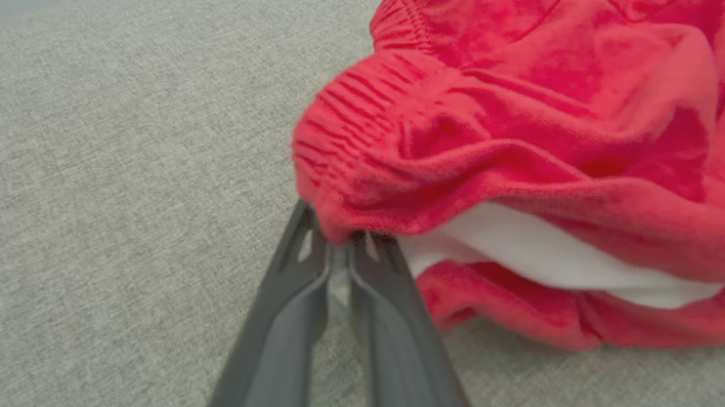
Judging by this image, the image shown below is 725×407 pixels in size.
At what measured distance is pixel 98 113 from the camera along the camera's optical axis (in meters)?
0.182

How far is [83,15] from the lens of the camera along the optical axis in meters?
0.244

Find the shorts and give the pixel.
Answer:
(576,85)

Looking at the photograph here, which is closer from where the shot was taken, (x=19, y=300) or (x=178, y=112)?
(x=19, y=300)

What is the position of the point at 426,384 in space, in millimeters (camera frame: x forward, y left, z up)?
(64, -8, -23)

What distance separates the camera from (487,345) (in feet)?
0.451

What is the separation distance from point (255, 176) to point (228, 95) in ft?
0.160

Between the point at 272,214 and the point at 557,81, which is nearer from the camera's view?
the point at 557,81

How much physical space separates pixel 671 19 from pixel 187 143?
17.8 cm

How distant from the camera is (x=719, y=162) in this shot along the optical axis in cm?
13.6

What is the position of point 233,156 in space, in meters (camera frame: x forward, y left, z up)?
(0.172, 0.048, 0.017)

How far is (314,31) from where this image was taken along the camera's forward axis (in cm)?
23.1

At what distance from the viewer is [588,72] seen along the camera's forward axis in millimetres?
135

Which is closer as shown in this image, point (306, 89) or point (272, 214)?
point (272, 214)

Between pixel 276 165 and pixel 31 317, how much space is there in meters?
0.088

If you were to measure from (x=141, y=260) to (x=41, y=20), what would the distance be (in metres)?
0.191

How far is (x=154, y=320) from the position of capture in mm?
130

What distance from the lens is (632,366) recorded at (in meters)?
0.140
